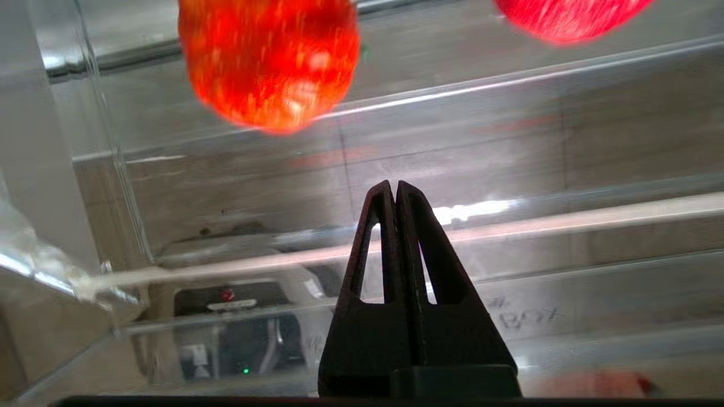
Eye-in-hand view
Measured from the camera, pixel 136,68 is 27 cm away.
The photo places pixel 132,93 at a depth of 28 cm.
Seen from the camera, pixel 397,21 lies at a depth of 26 cm.
